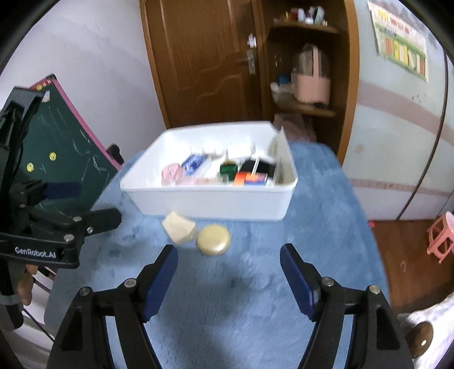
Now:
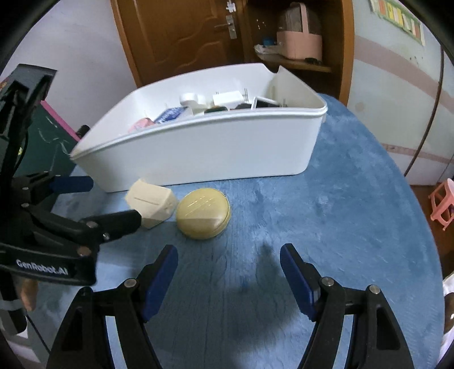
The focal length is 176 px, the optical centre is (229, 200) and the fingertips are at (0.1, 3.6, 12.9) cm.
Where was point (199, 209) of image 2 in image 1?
[211, 237]
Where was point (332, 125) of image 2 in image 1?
[316, 179]
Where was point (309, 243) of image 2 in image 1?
[276, 266]
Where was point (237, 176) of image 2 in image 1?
[237, 219]
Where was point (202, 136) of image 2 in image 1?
[217, 196]
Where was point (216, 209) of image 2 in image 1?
[221, 239]
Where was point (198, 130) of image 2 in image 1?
[213, 194]
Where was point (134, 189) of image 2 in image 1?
[170, 219]
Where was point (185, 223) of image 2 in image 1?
[201, 245]
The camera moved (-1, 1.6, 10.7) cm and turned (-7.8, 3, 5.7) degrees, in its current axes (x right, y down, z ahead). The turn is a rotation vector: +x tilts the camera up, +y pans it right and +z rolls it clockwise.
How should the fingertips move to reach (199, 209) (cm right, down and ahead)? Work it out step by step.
Same point in image 1: (211, 237)
Lens distortion: small
With the camera's turn undone = (211, 237) rotated by (7.8, -3, -5.7) degrees = (205, 215)
Shift in x = 205 − 199 = 6 px, too small to triangulate
Depth ≈ 15.8 cm
Right of the camera = (x − centre x) × depth / focal length = (199 − 229) × 15.8 / 176 = -2.7 cm
Down from the camera = (y − centre y) × depth / focal length = (209 − 200) × 15.8 / 176 = 0.8 cm
From the fingertips = (right, down, depth) − fingertips = (-2.7, 0.8, 15.8) − (0.1, 3.6, 12.9) = (-2.8, -2.8, 2.9) cm
Between the fingers? no
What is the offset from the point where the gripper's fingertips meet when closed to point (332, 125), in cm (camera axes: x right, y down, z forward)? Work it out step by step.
Same point in image 1: (316, 179)
Lens distortion: too large to triangulate
Depth ≈ 24.3 cm
Right of the camera ≈ 17.6 cm
Down from the camera ≈ -12.9 cm
From the fingertips = (right, down, depth) − fingertips = (17.6, -12.9, 24.3) − (0.1, 3.6, 12.9) = (17.5, -16.5, 11.4) cm
Between the fingers? no
